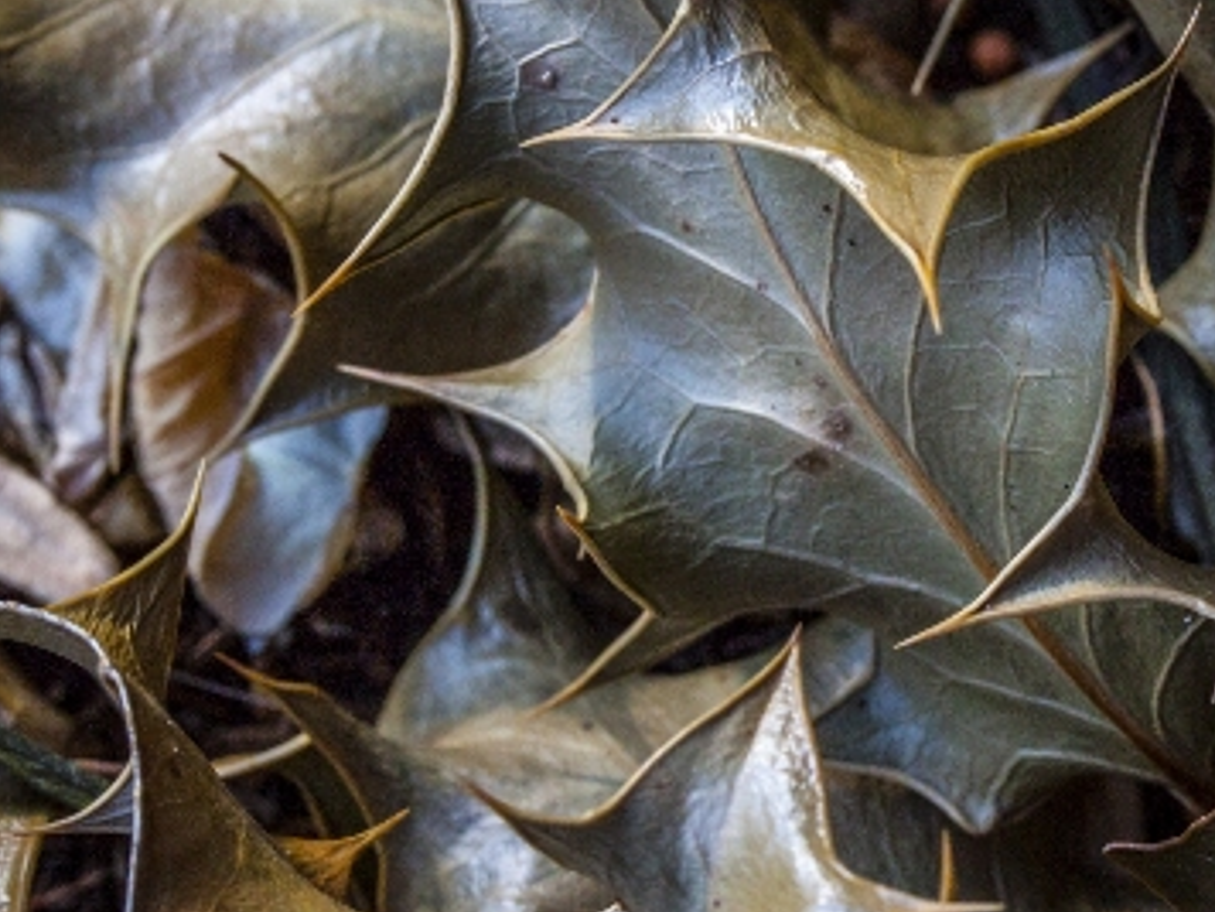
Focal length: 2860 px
Q1. Tell me how wide the holly leaf at (851, 418) is. Use centimetres. Roughly is fine.
A1. 4 centimetres.

Q2. Depth reading at the holly leaf at (851, 418)? Use centimetres. Roughly is fine.
A2. 17 centimetres.

